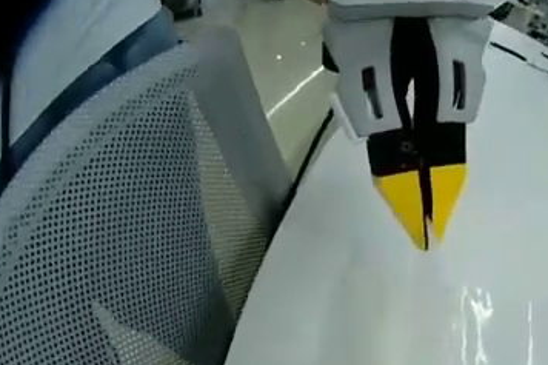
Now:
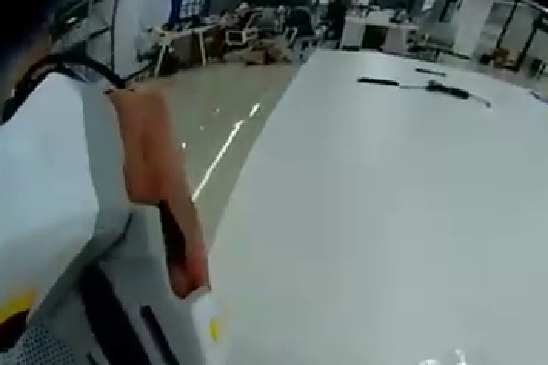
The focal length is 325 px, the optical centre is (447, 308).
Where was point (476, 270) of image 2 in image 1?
out of view
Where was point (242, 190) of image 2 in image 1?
hidden
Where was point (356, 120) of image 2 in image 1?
[486, 78]
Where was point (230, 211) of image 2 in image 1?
hidden
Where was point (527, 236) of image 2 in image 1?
out of view
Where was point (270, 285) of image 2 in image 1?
hidden
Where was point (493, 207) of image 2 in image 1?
out of view
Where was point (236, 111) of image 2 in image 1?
hidden
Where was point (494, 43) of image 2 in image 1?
out of view
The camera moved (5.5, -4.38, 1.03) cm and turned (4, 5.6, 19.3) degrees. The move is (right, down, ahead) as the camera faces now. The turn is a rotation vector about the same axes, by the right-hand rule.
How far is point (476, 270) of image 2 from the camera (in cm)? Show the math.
Same point in image 1: out of view, so can't triangulate
Estimated depth ≈ 37.6 cm
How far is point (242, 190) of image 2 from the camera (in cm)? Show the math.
Same point in image 1: hidden, so can't triangulate
Estimated depth ≈ 34.3 cm
